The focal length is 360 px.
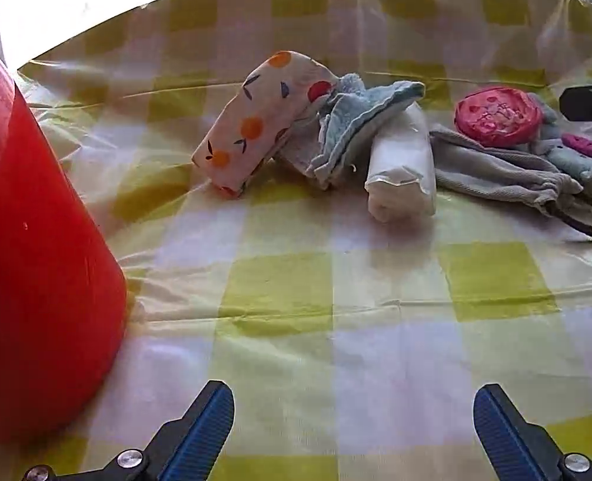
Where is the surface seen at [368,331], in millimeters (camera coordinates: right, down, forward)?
(32, 40, 153)

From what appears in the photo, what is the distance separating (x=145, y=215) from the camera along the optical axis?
0.263 meters

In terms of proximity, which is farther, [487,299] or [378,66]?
[378,66]

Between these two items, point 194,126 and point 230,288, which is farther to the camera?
point 194,126

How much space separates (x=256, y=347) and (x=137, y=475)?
0.095m

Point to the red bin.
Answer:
[0, 246]

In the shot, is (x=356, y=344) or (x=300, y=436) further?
(x=356, y=344)

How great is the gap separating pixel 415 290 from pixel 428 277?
12 mm

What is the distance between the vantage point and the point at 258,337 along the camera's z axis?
0.527 ft

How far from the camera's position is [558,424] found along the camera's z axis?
10.0 cm

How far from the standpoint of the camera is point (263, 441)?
4.79 inches

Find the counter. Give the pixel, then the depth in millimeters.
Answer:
(388, 340), 148 millimeters

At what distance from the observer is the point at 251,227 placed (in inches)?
9.03

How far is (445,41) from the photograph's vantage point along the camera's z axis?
30.0 centimetres

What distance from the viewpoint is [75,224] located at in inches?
5.83

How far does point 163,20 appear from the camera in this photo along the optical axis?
1.059 ft

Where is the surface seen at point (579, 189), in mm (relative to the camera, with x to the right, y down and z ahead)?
(189, -42, 189)

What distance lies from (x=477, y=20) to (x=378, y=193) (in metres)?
0.268

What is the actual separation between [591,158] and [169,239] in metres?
0.311
